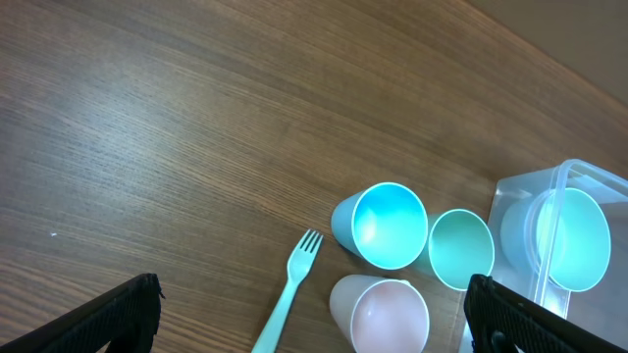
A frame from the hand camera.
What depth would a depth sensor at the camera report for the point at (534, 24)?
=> 45.5cm.
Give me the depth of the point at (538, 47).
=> 47.8cm.
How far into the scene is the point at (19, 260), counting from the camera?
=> 26.9cm.
